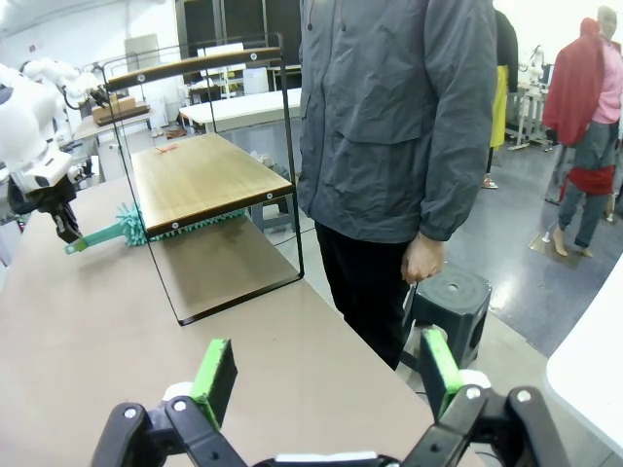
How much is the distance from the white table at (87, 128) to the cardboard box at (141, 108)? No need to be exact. Approximately 0.43 m.
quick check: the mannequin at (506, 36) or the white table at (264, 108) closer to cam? The white table.
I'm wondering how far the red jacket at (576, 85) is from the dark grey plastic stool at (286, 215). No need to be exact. Approximately 2.07 m.
